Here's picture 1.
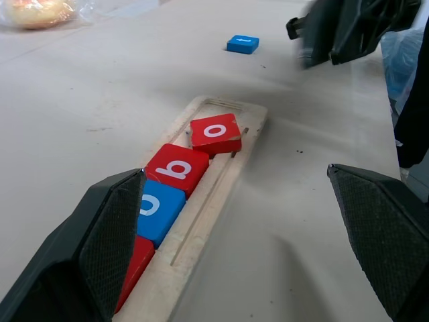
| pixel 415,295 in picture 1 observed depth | 6.1 centimetres |
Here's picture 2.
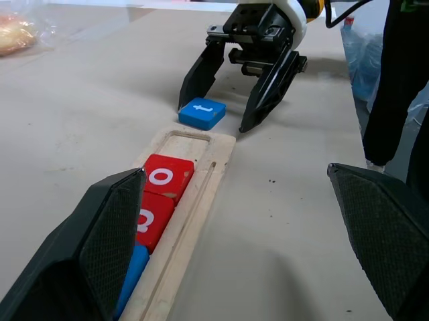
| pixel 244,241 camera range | 14.0 centimetres |
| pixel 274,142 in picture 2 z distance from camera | 20.4 centimetres |
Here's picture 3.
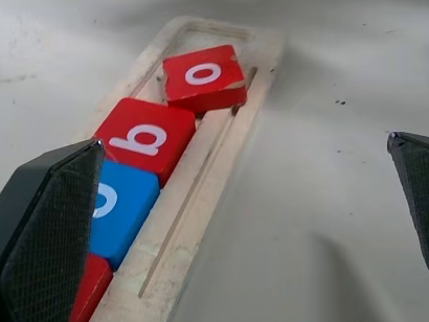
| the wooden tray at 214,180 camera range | 14.1 centimetres |
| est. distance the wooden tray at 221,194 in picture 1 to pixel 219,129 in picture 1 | 4.7 centimetres |
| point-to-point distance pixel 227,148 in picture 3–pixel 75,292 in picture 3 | 8.1 centimetres |
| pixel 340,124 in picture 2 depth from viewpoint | 22.3 centimetres |
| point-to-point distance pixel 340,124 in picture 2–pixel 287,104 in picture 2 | 5.0 centimetres |
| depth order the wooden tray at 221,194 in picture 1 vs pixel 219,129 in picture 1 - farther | Pixel 219,129 in picture 1 |
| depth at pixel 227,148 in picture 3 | 15.1 centimetres |
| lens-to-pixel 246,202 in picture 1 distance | 14.7 centimetres |
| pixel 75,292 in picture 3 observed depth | 8.4 centimetres |
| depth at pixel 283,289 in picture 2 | 12.1 centimetres |
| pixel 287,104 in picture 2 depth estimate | 24.6 centimetres |
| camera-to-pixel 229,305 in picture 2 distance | 11.6 centimetres |
